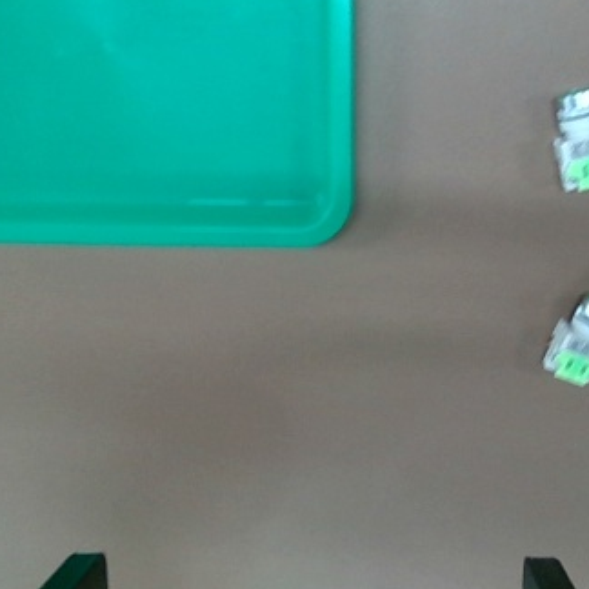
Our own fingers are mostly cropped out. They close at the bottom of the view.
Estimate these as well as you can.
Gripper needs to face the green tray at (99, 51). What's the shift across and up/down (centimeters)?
17.0 centimetres left and 20.7 centimetres up, roughly.
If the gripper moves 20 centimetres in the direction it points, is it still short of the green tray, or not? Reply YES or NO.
YES.
